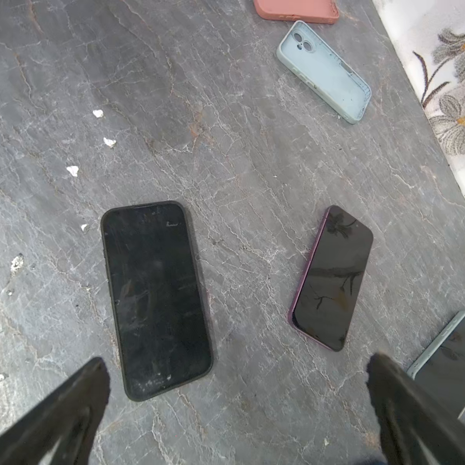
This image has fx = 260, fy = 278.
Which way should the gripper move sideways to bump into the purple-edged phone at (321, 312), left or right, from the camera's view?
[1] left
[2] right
[2]
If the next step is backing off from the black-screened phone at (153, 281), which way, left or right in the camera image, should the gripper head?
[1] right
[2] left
[1]
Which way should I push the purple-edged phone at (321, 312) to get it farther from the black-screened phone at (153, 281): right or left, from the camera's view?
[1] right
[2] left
[1]
